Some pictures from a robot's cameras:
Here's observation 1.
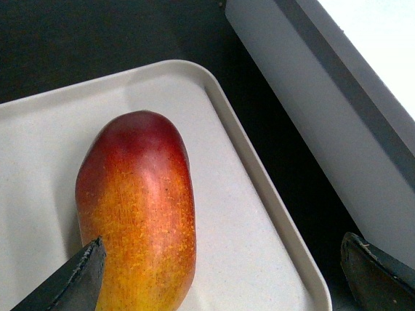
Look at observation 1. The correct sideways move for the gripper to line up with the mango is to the left.
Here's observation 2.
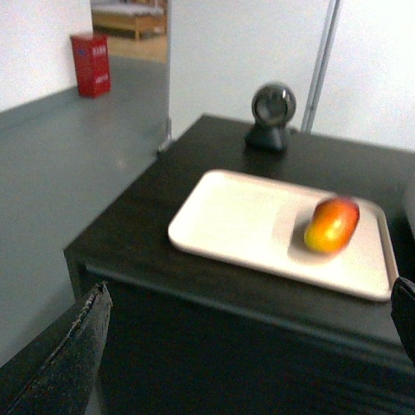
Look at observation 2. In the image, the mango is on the right.
